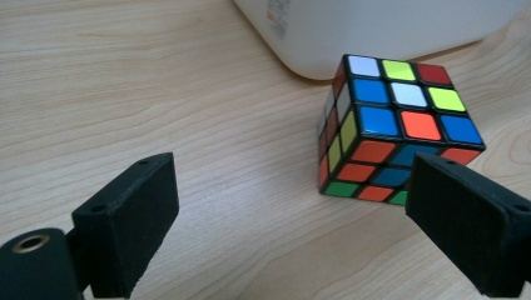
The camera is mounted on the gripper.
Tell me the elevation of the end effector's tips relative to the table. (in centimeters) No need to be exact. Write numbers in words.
four centimetres

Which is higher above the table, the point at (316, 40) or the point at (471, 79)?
the point at (316, 40)

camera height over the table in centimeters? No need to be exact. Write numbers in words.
fourteen centimetres

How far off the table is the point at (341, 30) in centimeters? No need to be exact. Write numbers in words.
five centimetres

